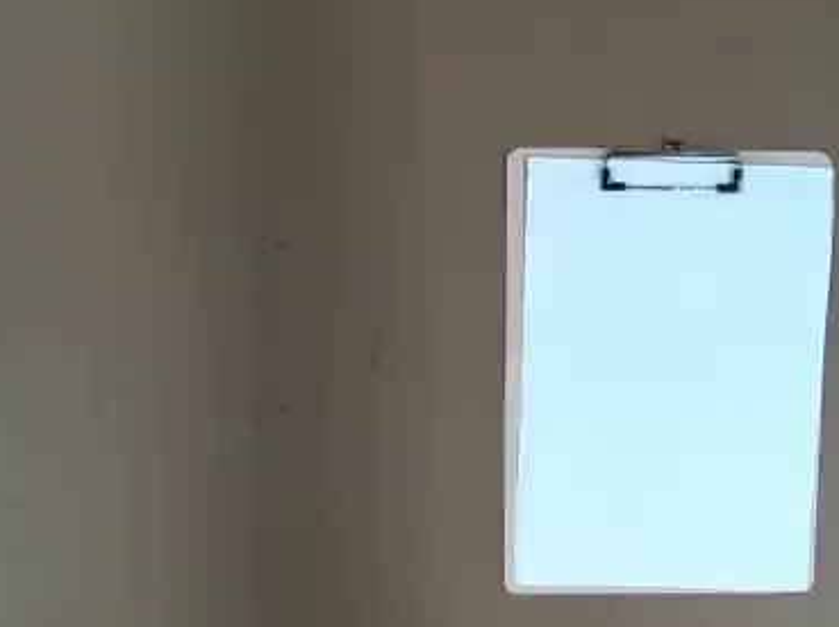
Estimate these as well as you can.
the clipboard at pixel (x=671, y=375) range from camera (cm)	61
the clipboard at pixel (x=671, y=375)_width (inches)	9
